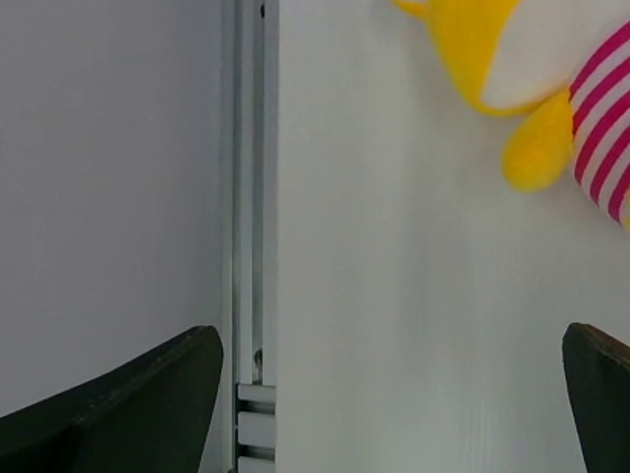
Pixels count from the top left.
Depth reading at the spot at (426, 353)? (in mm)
Roughly 320 mm from the viewpoint.
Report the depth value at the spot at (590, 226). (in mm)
Depth: 282 mm.
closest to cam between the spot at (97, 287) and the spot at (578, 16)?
the spot at (578, 16)
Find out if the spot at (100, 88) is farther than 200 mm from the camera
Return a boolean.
true
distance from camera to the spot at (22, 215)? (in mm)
It's 315 mm away.
